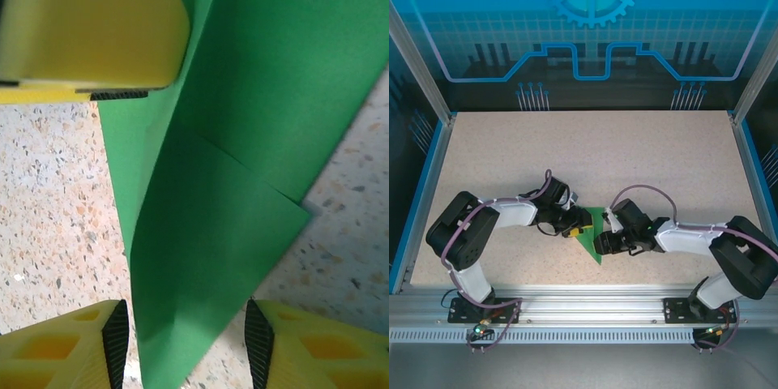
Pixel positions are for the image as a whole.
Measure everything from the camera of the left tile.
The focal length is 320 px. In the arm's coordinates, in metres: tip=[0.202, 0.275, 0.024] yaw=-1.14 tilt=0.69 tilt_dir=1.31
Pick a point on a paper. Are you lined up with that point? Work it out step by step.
Paper: at (245, 122)
Where the gripper would land if lowered vertically: (211, 299)
Gap right in the picture ~ 0.014 m
Gap up in the picture ~ 0.056 m
Picture right, in the arm's axes = (cos(yaw), sin(yaw)) = (cos(-1.14), sin(-1.14)) = (0.418, -0.909)
Picture up, in the arm's axes = (-sin(yaw), cos(yaw)) = (0.909, 0.418)
Move = gap right * picture right + gap up * picture up = 0.014 * (0.418, -0.909) + 0.056 * (0.909, 0.418) = (0.057, 0.011) m
New position = tip + move = (0.202, 0.275) + (0.057, 0.011) = (0.259, 0.286) m
Distance to move = sqrt(0.057**2 + 0.011**2) = 0.058 m
Lined up (within 0.02 m)? 0.058 >= 0.02, so no
